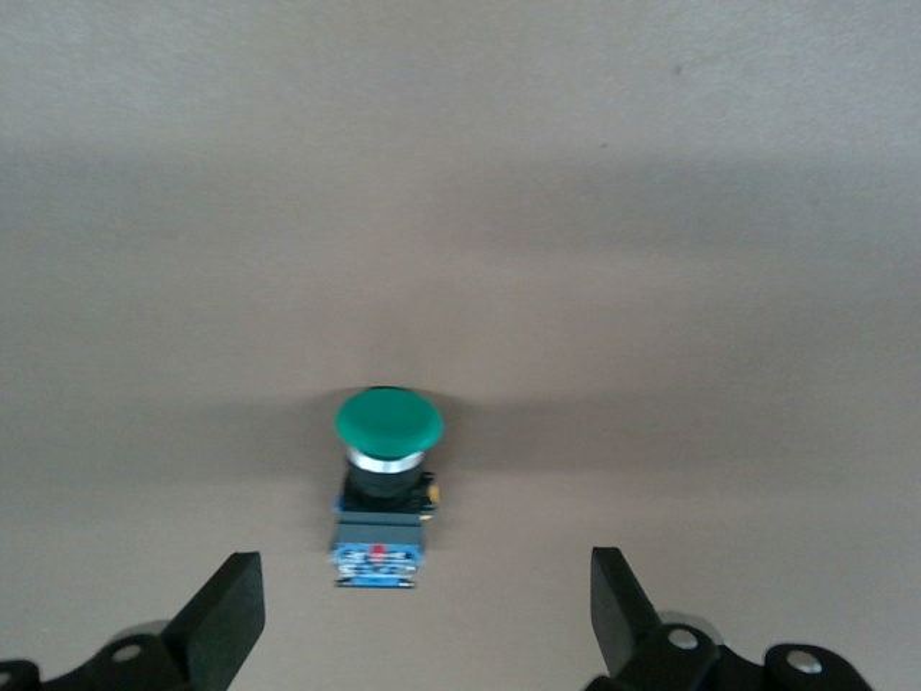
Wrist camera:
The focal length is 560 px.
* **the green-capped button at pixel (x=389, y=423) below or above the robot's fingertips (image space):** above
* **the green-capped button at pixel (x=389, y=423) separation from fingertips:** 2 in
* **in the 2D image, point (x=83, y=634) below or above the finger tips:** below
